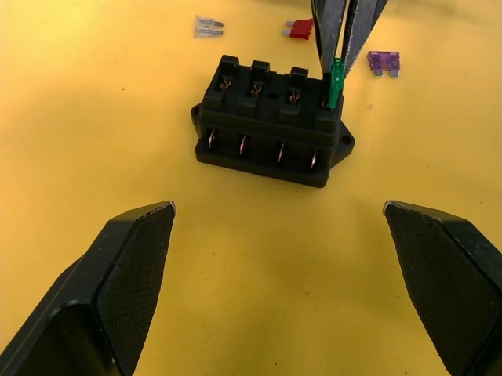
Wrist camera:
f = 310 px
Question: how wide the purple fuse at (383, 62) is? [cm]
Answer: 2.0 cm

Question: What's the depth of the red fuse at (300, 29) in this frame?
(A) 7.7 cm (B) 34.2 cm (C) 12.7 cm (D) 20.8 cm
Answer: (D)

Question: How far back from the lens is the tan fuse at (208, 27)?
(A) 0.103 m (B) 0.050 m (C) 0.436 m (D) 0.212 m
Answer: (D)

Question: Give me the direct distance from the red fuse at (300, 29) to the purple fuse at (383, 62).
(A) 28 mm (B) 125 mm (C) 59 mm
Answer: (C)

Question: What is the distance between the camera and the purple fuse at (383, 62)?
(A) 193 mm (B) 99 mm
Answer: (A)

